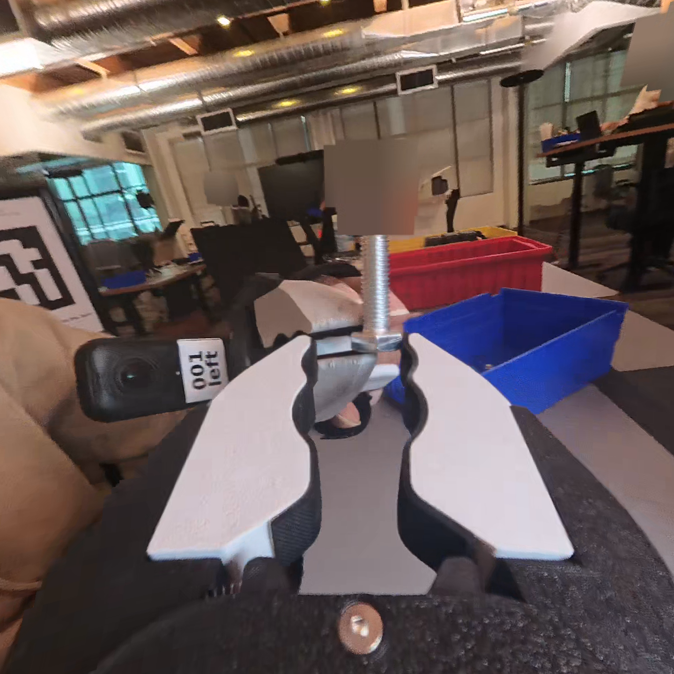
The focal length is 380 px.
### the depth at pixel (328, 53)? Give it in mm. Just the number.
4988

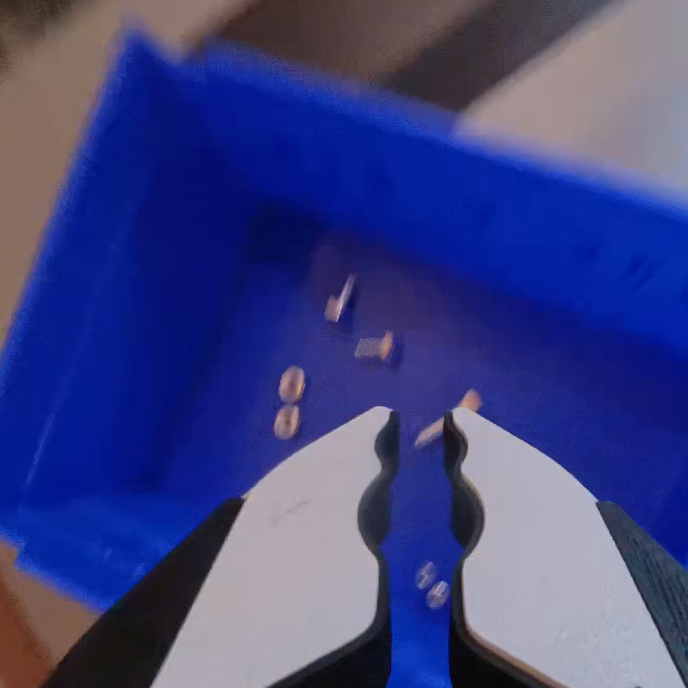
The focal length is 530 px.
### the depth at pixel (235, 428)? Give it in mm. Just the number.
307

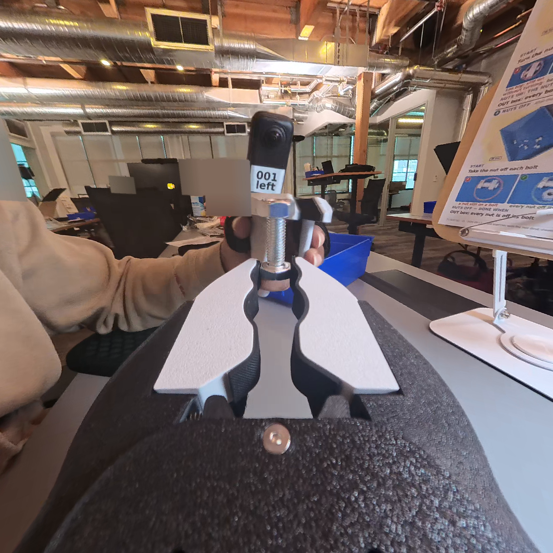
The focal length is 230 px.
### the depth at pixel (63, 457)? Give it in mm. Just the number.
219

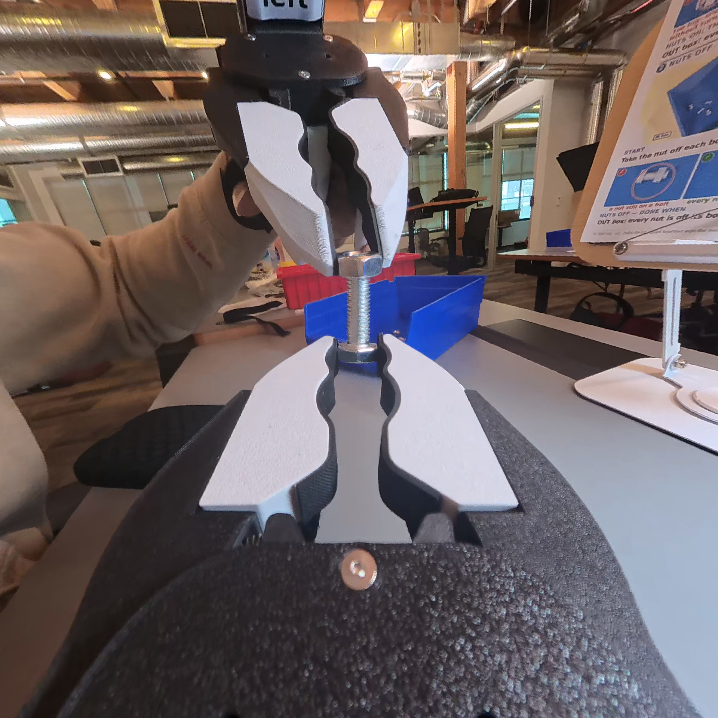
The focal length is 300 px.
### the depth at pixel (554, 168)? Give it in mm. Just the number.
4312

